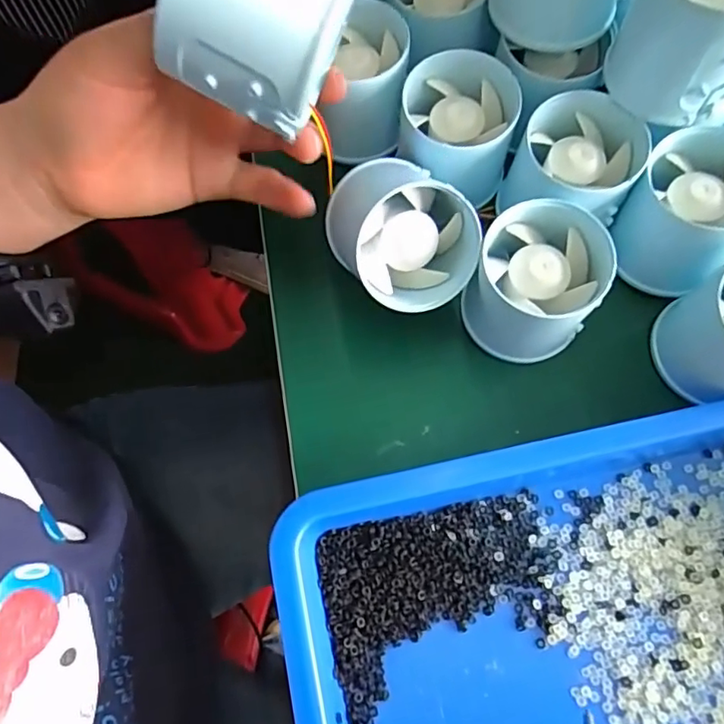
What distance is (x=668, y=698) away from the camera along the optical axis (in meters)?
0.216

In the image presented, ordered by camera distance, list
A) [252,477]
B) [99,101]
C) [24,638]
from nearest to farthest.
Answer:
1. [24,638]
2. [99,101]
3. [252,477]

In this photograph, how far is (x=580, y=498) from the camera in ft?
0.791

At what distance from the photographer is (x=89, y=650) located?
206 millimetres

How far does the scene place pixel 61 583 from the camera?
0.195 m

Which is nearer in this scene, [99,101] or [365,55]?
[99,101]

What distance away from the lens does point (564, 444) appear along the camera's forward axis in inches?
8.92

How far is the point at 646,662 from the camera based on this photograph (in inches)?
8.67

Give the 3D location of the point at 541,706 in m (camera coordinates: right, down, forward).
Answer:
(0.069, 0.132, 0.219)

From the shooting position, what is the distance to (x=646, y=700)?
21.6cm

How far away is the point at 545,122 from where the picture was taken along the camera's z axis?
9.90 inches

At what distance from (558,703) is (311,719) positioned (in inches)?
3.71

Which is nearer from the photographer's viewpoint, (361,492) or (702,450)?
(361,492)

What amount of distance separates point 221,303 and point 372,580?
84.1cm

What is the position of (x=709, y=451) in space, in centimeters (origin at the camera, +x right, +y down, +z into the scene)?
(14.9, 3.8, 24.5)

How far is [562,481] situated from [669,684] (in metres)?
0.083

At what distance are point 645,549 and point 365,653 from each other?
4.75 inches

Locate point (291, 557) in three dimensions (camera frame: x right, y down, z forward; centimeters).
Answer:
(-2.7, 7.5, 21.9)

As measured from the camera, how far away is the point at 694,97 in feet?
0.744

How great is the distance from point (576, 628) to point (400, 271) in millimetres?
159

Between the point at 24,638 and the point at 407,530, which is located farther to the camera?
the point at 407,530

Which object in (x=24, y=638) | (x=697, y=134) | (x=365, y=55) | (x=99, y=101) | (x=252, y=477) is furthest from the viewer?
(x=252, y=477)

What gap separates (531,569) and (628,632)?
0.043 metres
